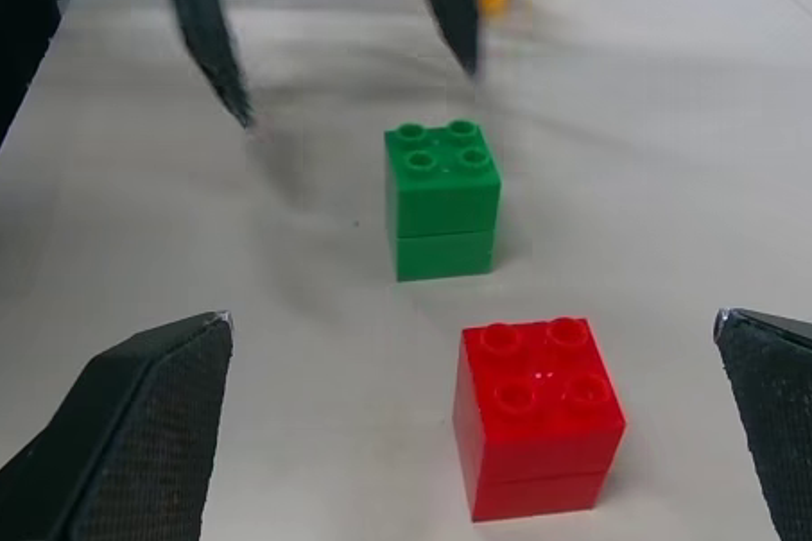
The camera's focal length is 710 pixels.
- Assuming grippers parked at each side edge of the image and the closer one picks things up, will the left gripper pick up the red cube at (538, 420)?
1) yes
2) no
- 2
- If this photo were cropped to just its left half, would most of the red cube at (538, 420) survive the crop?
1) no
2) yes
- 1
